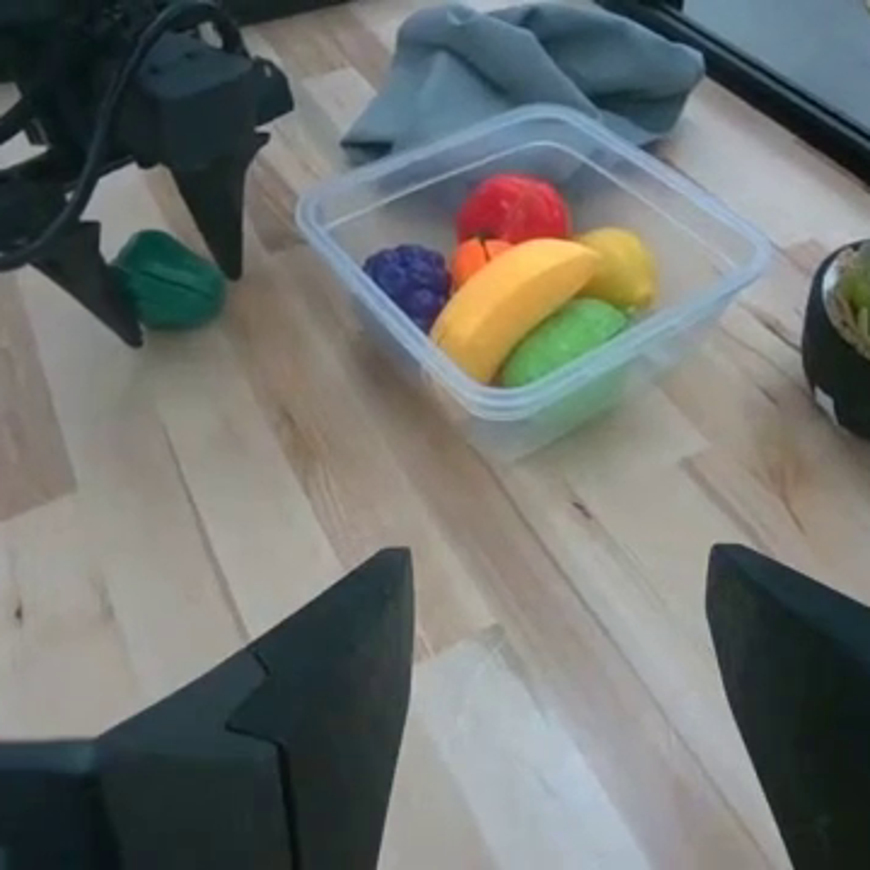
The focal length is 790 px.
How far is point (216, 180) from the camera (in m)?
0.40
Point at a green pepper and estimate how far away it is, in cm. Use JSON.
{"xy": [167, 279], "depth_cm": 38.5}
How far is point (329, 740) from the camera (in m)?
0.07
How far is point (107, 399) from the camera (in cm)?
38.2
